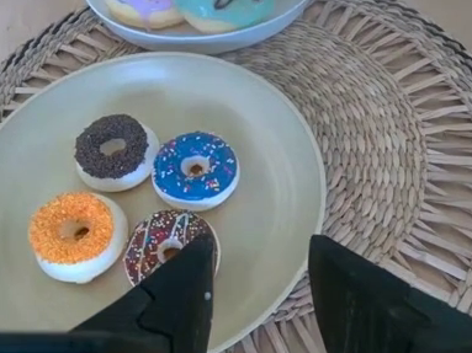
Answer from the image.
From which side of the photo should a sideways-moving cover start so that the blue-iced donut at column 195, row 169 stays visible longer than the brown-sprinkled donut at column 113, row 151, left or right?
Left
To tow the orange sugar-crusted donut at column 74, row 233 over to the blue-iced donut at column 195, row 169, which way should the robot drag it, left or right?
Right
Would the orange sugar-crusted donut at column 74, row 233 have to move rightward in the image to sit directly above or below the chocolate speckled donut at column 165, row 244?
Yes
